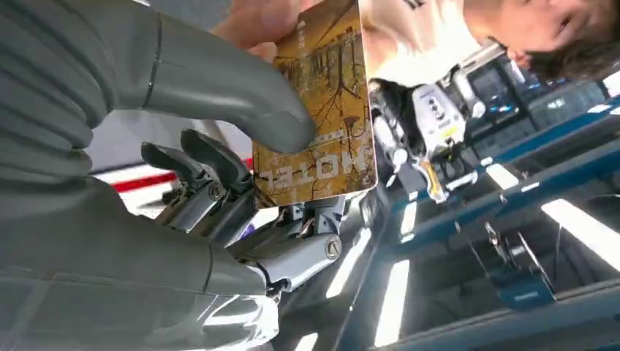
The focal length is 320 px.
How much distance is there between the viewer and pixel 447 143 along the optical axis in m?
1.87

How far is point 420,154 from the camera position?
1.92 meters

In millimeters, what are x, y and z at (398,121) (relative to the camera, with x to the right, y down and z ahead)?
(534, -348, 1932)

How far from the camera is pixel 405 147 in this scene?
6.303ft

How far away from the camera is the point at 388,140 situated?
1.91 metres

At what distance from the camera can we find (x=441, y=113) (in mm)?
1847

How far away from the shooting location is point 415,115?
1.86m

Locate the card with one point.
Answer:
(322, 110)

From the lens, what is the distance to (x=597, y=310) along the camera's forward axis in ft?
5.93

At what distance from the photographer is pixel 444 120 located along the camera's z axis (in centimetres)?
184.1
